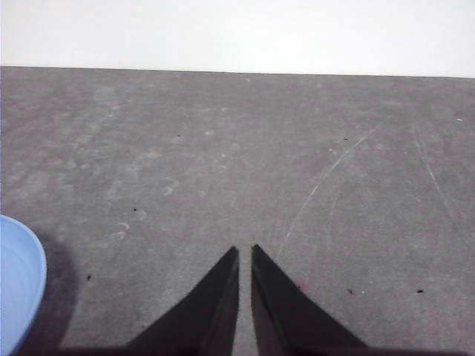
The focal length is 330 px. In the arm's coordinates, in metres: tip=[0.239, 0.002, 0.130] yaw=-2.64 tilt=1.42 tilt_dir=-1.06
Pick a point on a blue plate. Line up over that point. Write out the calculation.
Blue plate: pixel (24, 259)
Spot straight below the gripper: below the image
Gap right in the image ≈ -0.167 m
Gap up in the image ≈ 0.094 m
Image right, in the arm's axes = (cos(yaw), sin(yaw)) = (cos(-2.64), sin(-2.64)) = (-0.877, -0.481)
Image up, in the arm's axes = (-sin(yaw), cos(yaw)) = (0.481, -0.877)
Move = gap right × image right + gap up × image up = -0.167 × (-0.877, -0.481) + 0.094 × (0.481, -0.877) = (0.192, -0.002) m
New position = tip + move = (0.239, 0.002) + (0.192, -0.002) = (0.431, 0.000) m
Length of the move = √(0.192² + (-0.002)²) = 0.192 m
Lined up before the move (within 0.02 m)? 0.192 ≥ 0.02, so no
